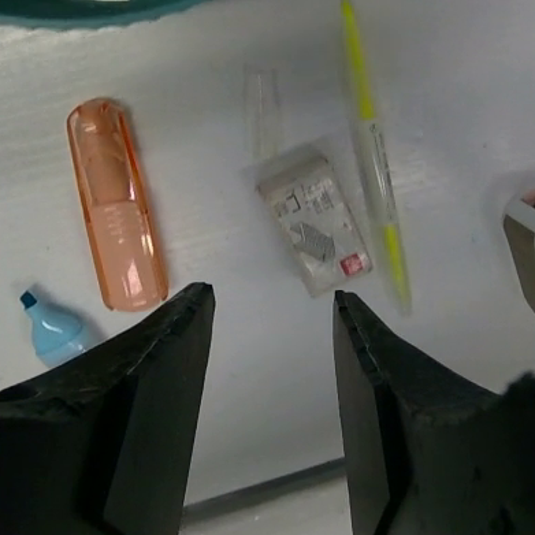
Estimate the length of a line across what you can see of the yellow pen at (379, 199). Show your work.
Actual size ~ 14.0 cm
Edge pixels: (343, 0), (399, 307)
Size in pixels = sqrt((399 - 343)**2 + (307 - 0)**2) = 312 px
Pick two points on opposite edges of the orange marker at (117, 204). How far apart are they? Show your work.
Actual size ~ 2.5 cm
Edge pixels: (82, 213), (146, 198)
Size in pixels = sqrt((146 - 82)**2 + (213 - 198)**2) = 66 px
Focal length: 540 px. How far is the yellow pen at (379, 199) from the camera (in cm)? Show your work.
Depth = focal length * actual size / size in pixels = 540 * 14.0 / 312 = 24.2 cm
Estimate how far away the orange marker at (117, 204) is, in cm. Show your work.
Depth = focal length * actual size / size in pixels = 540 * 2.5 / 66 = 20.5 cm
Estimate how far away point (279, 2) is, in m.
0.195
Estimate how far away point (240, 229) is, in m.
0.229
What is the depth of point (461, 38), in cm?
21.3
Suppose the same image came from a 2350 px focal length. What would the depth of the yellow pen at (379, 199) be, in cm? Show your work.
Depth = focal length * actual size / size in pixels = 2350 * 14.0 / 312 = 105.4 cm
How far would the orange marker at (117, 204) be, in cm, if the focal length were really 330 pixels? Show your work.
Depth = focal length * actual size / size in pixels = 330 * 2.5 / 66 = 12.5 cm
